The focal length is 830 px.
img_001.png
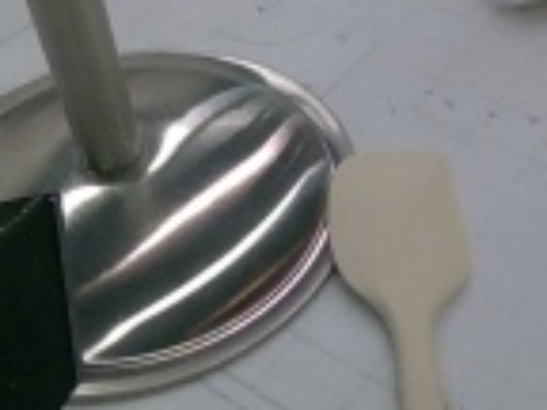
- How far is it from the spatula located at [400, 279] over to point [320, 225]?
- Estimated: 3.0 cm.
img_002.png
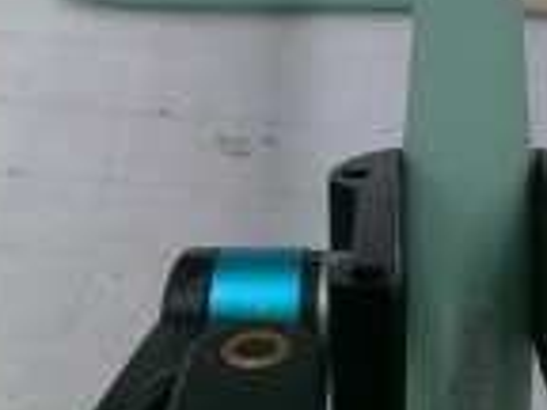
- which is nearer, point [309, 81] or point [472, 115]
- I'd say point [472, 115].
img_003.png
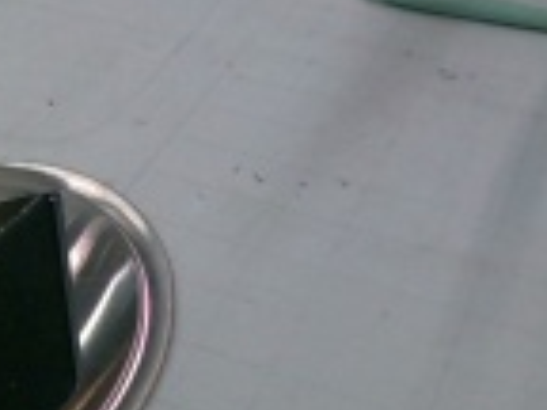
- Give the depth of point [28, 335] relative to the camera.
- Point [28, 335] sits about 9.2 cm away.
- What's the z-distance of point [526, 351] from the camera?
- 23.6 cm or so.
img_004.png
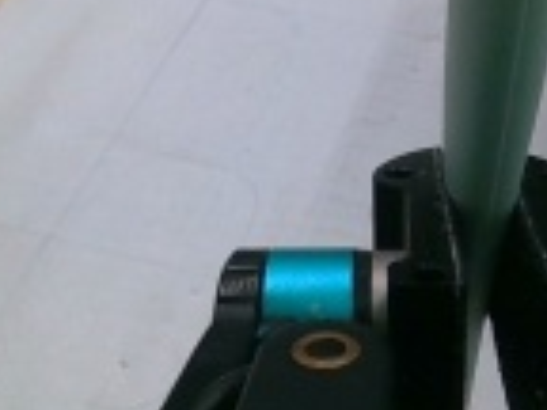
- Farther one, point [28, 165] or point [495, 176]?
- Point [28, 165], it's more distant.
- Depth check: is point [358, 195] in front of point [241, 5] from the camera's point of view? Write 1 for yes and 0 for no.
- 1
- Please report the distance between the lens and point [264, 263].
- The depth is 8.9 cm.
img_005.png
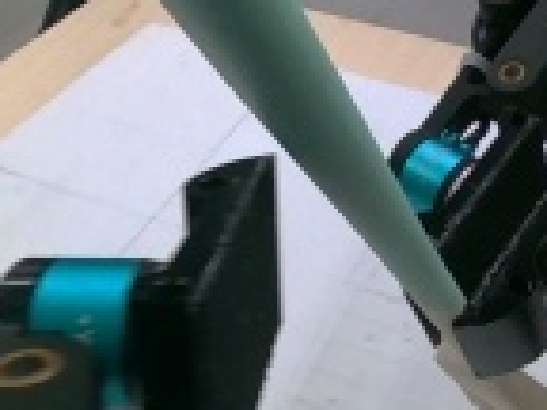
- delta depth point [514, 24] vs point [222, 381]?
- About 8.0 cm further away.
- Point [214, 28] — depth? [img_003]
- Approximately 36.1 cm.
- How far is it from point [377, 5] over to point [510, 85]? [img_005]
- Looks like 183.5 cm.
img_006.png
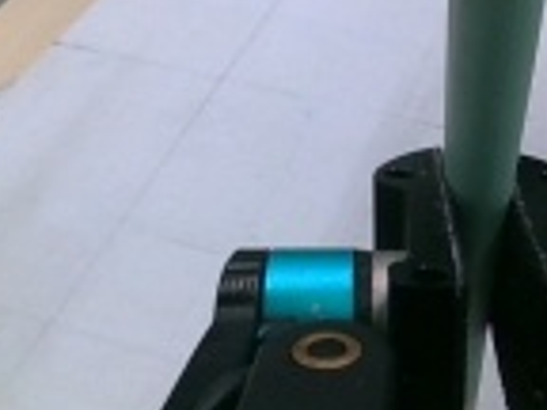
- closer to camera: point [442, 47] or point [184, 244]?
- It looks like point [184, 244] is nearer.
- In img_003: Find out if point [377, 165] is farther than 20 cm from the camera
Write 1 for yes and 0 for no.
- 1
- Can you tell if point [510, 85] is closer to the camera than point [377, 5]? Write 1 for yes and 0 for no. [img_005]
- 1
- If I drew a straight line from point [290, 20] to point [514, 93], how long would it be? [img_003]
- Roughly 10.5 cm in a straight line.
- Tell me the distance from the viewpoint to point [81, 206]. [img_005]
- 50.9 cm.
